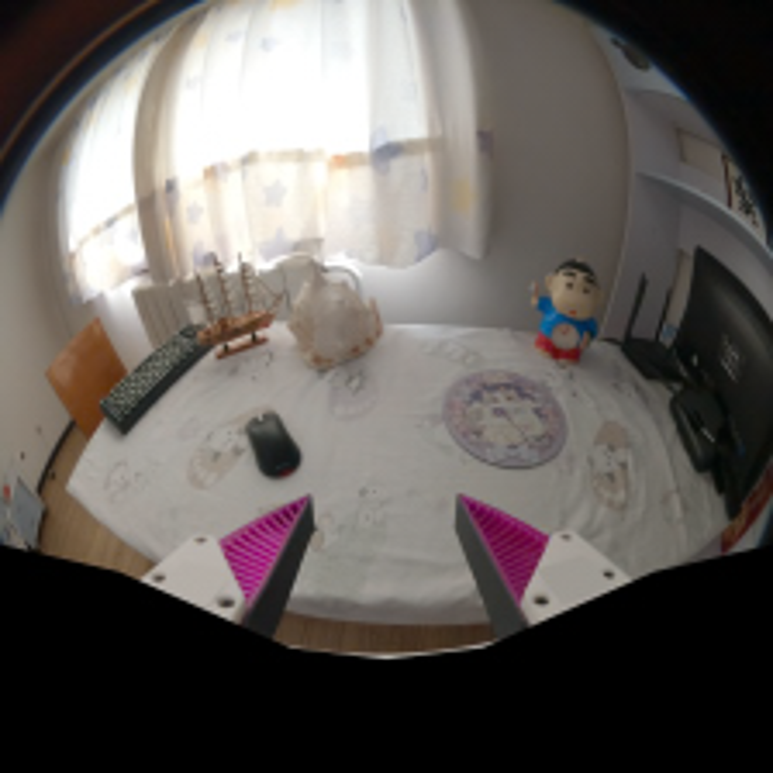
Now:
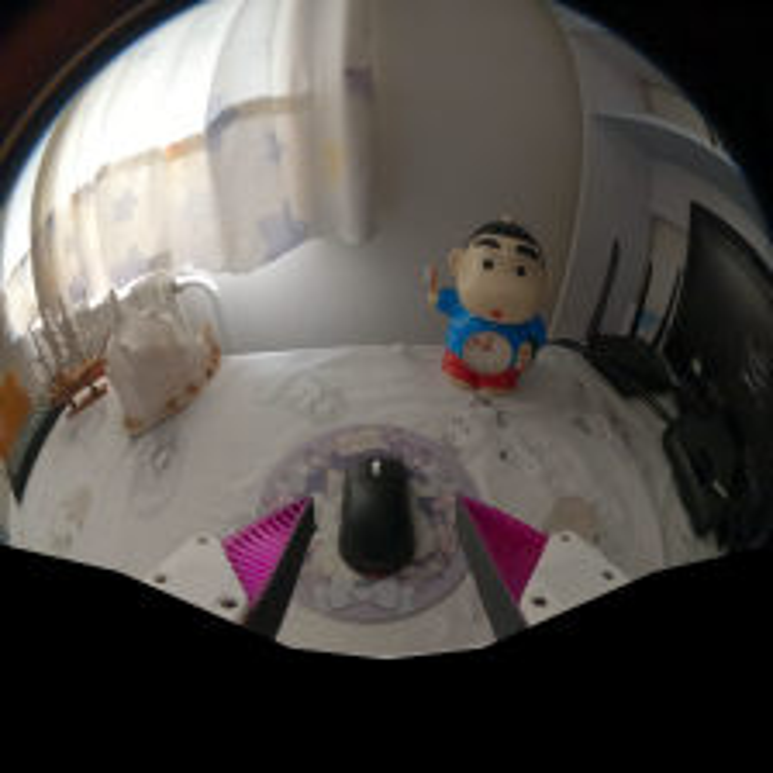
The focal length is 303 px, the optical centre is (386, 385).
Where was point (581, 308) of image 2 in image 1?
[622, 319]
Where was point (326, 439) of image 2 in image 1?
[476, 376]
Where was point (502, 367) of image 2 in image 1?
[572, 345]
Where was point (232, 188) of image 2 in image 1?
[398, 205]
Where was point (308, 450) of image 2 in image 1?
[467, 380]
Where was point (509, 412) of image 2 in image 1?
[575, 373]
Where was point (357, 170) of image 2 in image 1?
[483, 208]
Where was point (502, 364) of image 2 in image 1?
[572, 343]
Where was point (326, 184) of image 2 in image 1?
[455, 212]
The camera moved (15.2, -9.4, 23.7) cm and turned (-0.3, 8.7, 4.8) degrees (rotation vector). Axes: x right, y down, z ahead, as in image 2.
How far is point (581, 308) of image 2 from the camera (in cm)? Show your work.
Same point in image 1: (622, 319)
Lens distortion: too large to triangulate
Estimated depth ≈ 65.1 cm
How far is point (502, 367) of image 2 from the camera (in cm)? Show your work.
Same point in image 1: (572, 345)
Lens distortion: too large to triangulate
Estimated depth ≈ 37.2 cm
